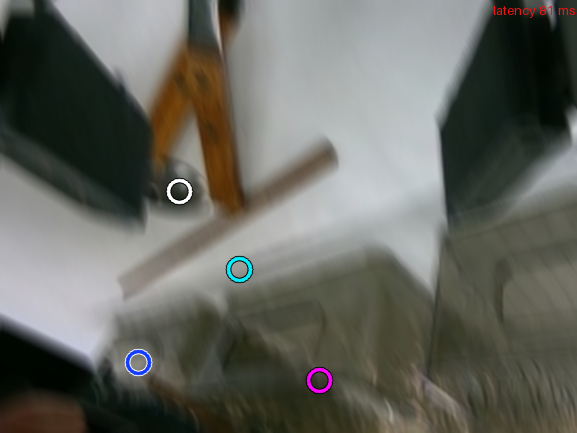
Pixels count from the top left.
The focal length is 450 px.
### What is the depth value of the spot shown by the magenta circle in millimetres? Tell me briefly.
209 mm or so.

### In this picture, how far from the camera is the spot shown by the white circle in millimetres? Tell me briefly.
About 250 mm from the camera.

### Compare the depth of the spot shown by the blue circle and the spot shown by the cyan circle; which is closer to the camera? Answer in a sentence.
That's the spot shown by the cyan circle.

